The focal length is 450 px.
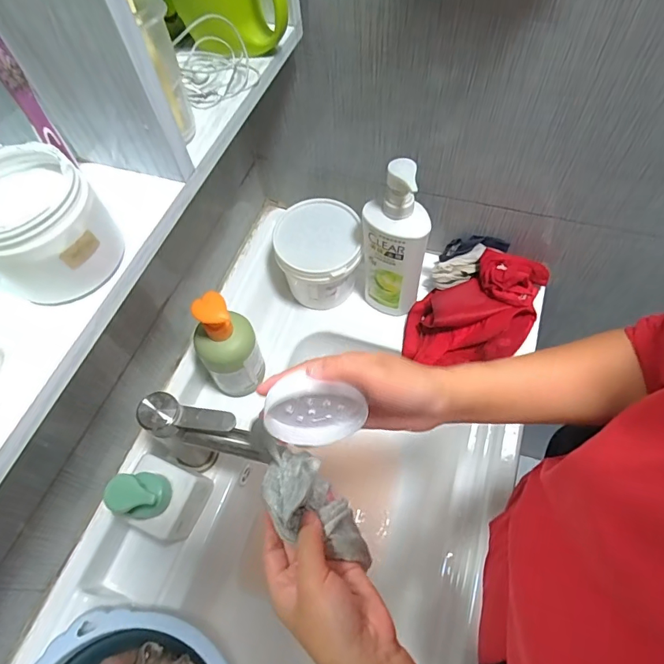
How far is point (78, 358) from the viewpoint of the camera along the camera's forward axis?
29.2 cm

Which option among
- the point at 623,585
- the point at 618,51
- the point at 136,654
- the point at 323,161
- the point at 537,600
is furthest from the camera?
the point at 323,161

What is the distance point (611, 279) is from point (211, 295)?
552mm

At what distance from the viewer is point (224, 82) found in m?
0.41

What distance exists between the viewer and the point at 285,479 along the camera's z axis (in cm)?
36.0

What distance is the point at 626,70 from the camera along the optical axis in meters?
0.42

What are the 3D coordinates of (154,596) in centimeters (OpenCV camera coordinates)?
(-20.9, 31.1, 53.1)

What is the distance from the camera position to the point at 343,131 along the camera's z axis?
589 mm

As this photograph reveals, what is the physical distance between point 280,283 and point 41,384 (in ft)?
1.52

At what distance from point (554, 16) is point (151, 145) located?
1.231 ft

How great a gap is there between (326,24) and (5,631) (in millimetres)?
691

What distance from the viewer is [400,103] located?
1.728 ft

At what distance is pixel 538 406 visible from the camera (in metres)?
0.35

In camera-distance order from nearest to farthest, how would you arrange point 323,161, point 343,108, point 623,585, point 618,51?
point 623,585, point 618,51, point 343,108, point 323,161

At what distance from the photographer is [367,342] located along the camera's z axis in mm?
692

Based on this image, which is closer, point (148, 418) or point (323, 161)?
point (148, 418)

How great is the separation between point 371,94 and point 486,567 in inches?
21.12

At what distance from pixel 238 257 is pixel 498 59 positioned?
1.402ft

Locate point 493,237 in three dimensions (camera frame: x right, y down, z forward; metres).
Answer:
(0.237, -0.138, 0.659)

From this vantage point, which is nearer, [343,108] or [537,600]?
[537,600]

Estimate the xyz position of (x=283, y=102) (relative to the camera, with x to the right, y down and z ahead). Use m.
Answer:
(-0.063, -0.295, 0.581)

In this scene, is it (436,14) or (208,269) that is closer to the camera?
(436,14)

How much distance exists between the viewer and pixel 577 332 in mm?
731
